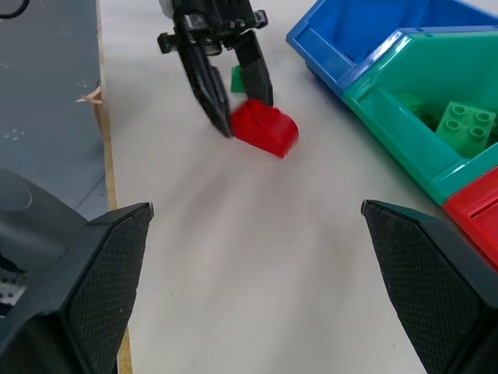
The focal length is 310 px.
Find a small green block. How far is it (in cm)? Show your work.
Position in the image: (237, 78)
Opposite edges: (234, 67), (238, 92)
Span in the image = √((238 − 234)² + (92 − 67)²) = 25 px
Real span ≈ 2.2 cm
Distance from the camera = focal length × real span / span in the image = 310 × 2.2 / 25 = 27.3 cm
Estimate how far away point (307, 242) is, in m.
0.192
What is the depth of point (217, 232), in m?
0.195
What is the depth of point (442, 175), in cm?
19.7
